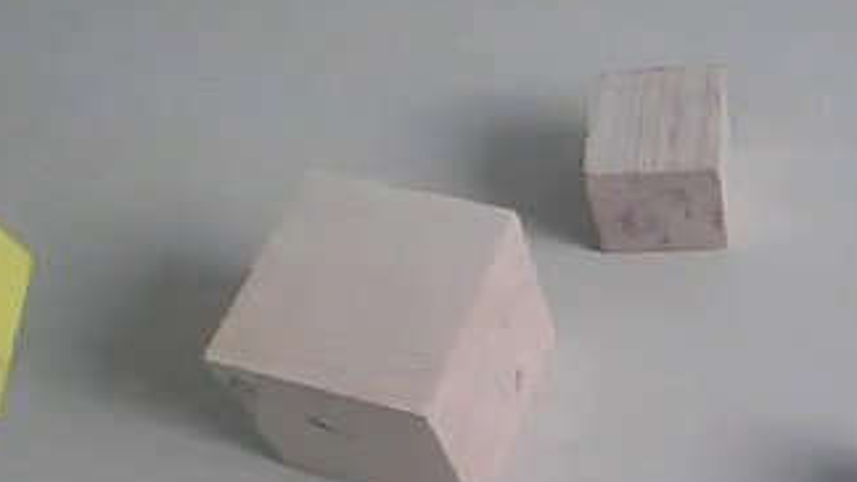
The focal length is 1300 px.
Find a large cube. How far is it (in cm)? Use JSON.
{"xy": [387, 332], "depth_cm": 40.9}
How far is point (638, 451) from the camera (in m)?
0.459
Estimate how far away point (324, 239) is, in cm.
43.4
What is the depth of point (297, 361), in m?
0.410
